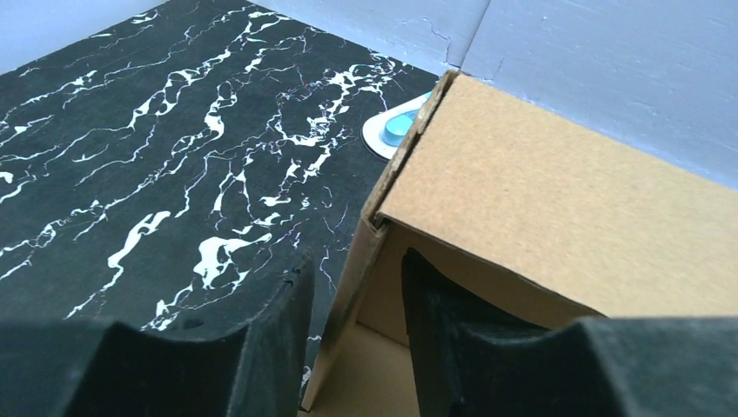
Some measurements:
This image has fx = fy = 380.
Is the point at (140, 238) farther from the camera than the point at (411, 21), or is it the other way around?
point at (411, 21)
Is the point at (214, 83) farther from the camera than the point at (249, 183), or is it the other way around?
point at (214, 83)
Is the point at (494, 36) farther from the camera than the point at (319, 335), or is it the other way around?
point at (494, 36)
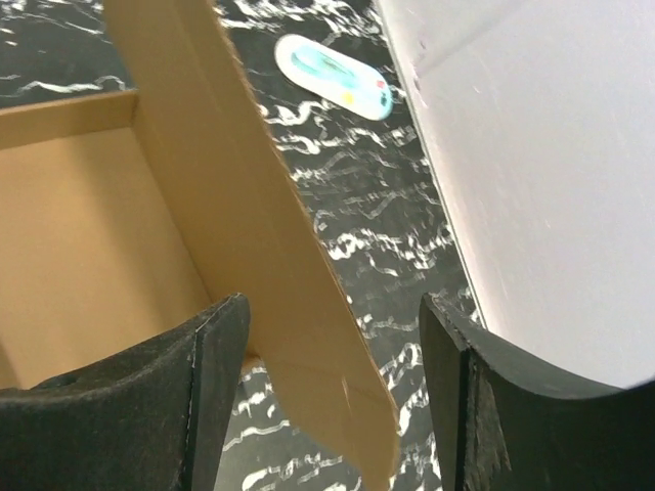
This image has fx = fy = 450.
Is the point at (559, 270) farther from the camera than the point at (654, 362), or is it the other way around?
point at (559, 270)
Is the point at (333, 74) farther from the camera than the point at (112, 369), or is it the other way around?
point at (333, 74)
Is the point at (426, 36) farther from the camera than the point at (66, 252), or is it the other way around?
point at (426, 36)
